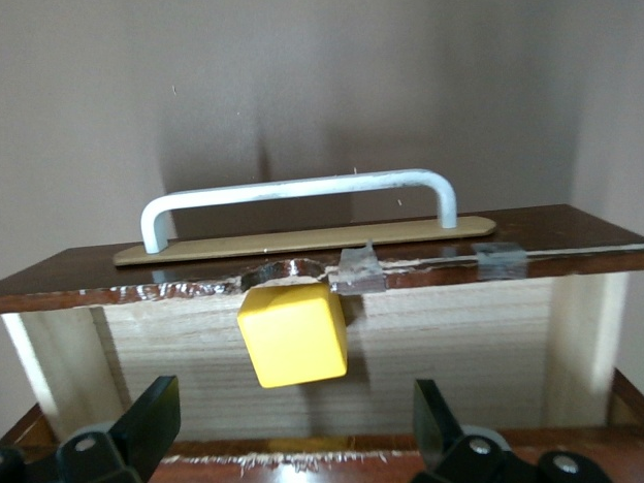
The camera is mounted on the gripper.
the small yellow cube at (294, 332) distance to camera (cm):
21
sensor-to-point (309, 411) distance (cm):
28
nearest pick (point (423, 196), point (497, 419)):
point (497, 419)
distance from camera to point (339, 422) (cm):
29
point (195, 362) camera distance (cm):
28
